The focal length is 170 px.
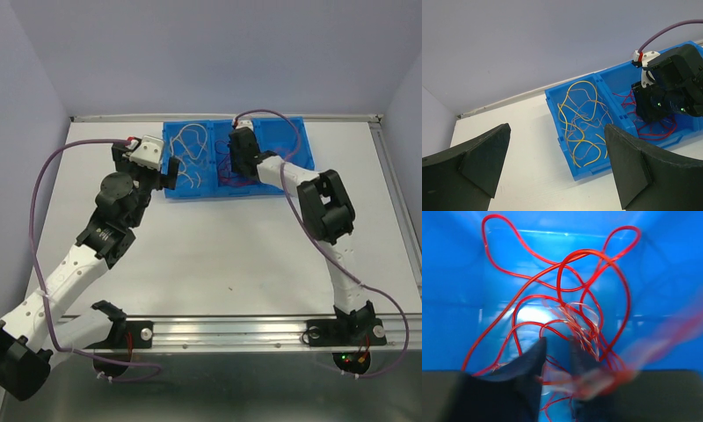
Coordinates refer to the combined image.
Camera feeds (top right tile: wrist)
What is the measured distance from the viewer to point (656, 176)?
68 millimetres

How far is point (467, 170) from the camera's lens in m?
0.085

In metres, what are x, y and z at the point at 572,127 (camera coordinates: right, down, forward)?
(0.028, 0.066, 0.510)

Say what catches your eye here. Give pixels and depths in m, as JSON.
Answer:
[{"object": "blue plastic bin", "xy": [577, 171], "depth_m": 0.376}]

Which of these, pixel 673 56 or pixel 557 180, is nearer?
pixel 673 56

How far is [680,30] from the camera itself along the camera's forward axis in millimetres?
631

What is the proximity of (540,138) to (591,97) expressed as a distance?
0.195 m

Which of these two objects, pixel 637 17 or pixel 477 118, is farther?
pixel 477 118

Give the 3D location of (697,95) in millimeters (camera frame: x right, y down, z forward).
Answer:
(204, -15, 259)

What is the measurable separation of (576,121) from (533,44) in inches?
10.91

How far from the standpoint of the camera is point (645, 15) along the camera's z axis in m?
0.562

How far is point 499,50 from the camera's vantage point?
21.36 inches

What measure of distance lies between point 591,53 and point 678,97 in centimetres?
38.7

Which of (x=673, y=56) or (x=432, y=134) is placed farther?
(x=432, y=134)

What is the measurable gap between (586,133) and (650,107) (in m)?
0.183

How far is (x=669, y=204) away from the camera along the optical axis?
64 mm

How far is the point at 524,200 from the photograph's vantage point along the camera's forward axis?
41.2 centimetres

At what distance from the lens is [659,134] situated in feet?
1.459
